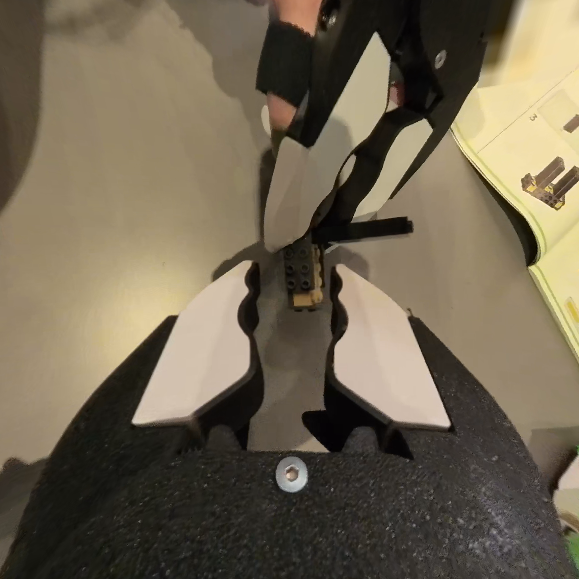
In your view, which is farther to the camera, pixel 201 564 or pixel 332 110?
pixel 332 110

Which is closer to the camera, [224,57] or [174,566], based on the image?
[174,566]

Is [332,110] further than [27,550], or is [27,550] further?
[332,110]

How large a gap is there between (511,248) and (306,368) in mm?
195

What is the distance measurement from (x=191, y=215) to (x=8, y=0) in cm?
13.0

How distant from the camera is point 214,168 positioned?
0.165 meters

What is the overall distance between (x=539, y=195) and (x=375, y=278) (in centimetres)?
14.1

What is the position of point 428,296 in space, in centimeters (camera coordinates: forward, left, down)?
(20.7, -10.7, 0.4)

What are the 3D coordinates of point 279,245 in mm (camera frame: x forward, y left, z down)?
(136, 5, -23)

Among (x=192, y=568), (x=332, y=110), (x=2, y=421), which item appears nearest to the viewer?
(x=192, y=568)

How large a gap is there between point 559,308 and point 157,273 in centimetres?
32.4

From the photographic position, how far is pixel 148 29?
0.490ft

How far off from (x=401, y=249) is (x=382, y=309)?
0.121 meters

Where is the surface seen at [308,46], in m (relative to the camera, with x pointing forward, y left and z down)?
(0.099, -0.007, -0.090)

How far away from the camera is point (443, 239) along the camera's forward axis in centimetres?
20.5

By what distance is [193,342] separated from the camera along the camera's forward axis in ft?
0.270

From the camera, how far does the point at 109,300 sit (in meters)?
0.159

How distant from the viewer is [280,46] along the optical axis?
10.3cm

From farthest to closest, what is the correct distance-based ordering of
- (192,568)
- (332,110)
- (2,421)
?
(2,421)
(332,110)
(192,568)

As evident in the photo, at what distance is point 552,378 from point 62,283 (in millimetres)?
386

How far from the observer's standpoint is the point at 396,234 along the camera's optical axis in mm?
121

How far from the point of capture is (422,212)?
7.84 inches

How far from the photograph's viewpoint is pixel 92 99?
147 mm
